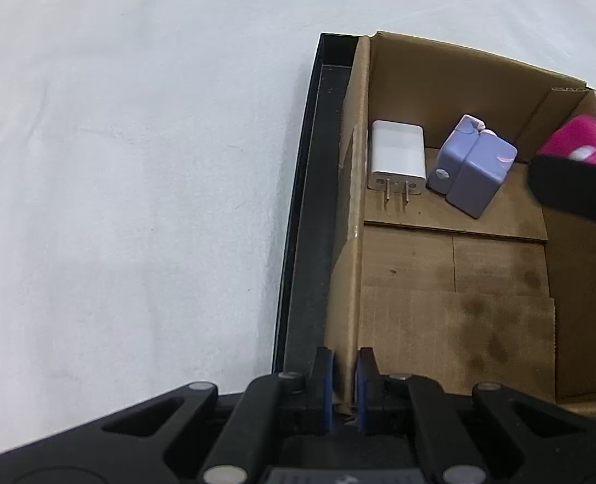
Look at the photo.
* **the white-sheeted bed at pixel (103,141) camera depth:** 32.6cm.
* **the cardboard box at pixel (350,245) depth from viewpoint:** 15.2cm.
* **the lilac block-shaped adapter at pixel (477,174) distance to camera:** 23.8cm.
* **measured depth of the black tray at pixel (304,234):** 28.0cm.
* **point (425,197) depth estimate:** 27.5cm.
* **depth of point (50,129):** 33.6cm.
